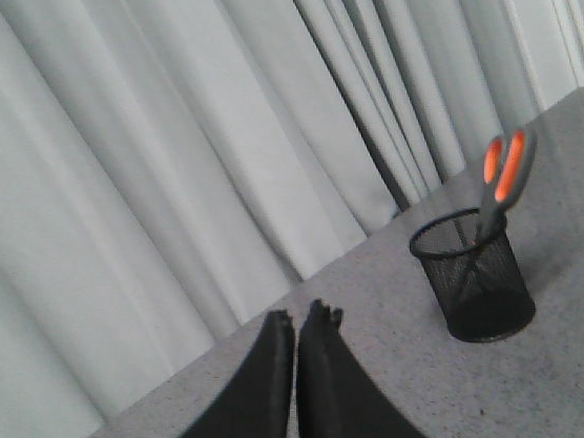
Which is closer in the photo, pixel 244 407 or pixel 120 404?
pixel 244 407

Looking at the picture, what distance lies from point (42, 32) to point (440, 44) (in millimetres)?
617

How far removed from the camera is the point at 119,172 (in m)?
0.655

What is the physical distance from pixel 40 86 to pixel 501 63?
78.3 cm

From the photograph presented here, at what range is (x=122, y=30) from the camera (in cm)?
63.3

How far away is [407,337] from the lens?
0.523 metres

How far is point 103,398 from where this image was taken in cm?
64.1

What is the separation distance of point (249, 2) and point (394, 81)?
26.9cm

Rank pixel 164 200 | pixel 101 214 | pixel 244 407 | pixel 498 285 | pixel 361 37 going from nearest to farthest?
pixel 244 407
pixel 498 285
pixel 101 214
pixel 164 200
pixel 361 37

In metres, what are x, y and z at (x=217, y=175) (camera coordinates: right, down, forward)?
(-0.102, -0.059, 0.710)

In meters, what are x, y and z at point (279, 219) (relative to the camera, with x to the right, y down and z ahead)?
(-0.017, 0.000, 0.744)

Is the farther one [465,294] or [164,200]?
[164,200]

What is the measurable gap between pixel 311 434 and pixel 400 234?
696mm

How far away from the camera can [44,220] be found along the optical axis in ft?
1.964

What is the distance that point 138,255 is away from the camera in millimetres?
639

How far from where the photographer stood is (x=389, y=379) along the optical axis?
47.6 centimetres

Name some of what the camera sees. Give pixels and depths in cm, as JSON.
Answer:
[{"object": "bucket", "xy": [474, 275], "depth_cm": 45.4}]

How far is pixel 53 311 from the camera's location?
0.611 m
